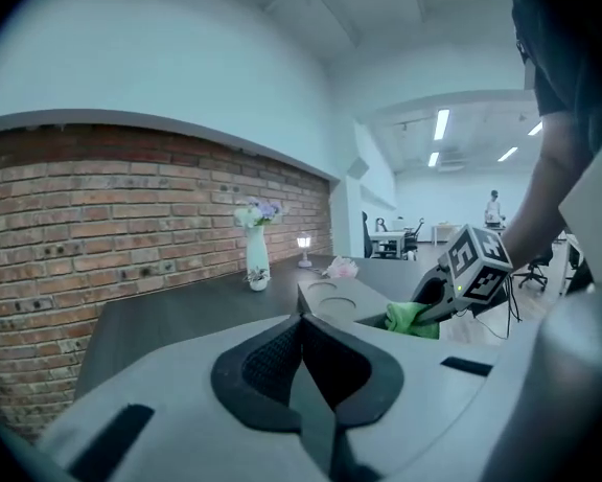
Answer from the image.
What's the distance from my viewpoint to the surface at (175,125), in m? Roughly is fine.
approximately 0.44 metres

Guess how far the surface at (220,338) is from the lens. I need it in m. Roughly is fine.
approximately 0.07 metres

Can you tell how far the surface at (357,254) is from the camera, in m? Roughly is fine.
approximately 1.67 metres

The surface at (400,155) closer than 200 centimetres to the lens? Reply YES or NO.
NO

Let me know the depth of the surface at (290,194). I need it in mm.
approximately 1114 millimetres

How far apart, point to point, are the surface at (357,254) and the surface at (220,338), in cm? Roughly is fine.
approximately 173 centimetres

